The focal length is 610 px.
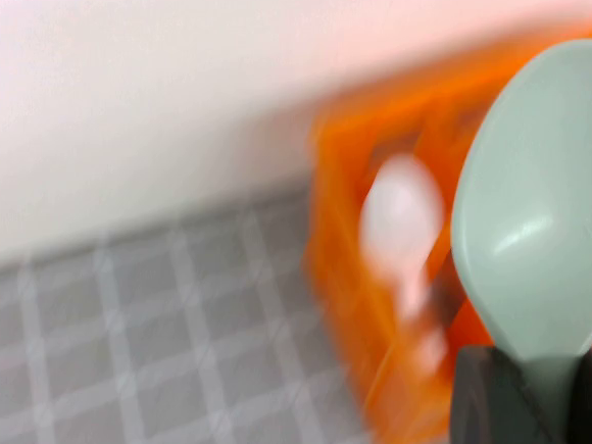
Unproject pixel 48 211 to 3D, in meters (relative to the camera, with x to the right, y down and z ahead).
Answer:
(-0.180, -0.007, 0.452)

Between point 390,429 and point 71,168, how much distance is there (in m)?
0.267

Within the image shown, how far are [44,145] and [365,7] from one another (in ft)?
0.716

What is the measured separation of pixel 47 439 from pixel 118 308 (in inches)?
3.62

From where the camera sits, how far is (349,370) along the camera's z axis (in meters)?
0.403

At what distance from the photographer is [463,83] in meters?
0.344

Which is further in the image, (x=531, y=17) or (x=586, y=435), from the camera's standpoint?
(x=531, y=17)

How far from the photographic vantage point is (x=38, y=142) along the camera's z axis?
0.393 m

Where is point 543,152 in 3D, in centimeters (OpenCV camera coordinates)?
(5.3, -1.5, 13.3)

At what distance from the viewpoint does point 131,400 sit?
392mm

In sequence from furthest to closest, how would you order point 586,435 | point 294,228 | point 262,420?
point 294,228 > point 262,420 > point 586,435

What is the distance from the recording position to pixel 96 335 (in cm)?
41.3

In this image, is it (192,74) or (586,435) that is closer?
(586,435)

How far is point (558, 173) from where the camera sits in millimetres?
133

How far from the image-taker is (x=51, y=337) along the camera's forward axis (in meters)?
0.412

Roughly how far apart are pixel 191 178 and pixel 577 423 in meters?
0.389

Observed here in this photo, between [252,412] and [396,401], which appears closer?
[396,401]

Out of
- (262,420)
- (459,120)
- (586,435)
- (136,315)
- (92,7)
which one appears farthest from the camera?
(136,315)

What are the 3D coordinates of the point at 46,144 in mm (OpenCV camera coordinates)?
(-159, -49, 396)

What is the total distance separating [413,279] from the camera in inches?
11.61

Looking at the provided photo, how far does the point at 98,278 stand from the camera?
43.4 cm

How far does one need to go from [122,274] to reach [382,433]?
207 mm

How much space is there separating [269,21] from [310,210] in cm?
14.8
